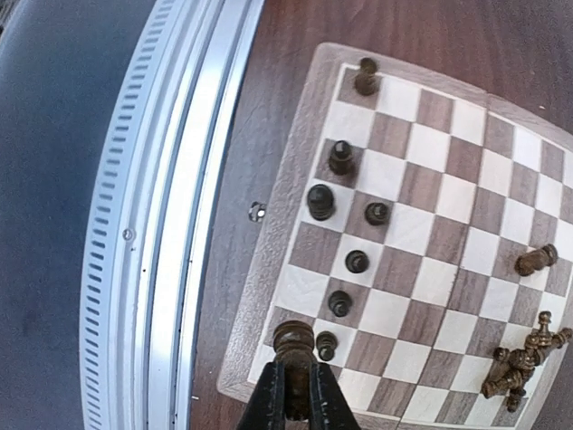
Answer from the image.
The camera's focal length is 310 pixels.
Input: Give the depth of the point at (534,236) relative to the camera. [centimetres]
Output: 18.6 centimetres.
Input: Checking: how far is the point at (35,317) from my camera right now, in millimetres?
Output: 253 millimetres.
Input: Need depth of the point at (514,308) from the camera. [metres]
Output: 0.183 metres.
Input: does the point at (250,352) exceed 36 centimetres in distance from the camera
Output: No.
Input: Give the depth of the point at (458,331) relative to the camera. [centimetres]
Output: 18.8 centimetres.
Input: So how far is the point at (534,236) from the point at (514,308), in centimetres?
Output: 5.8 centimetres.
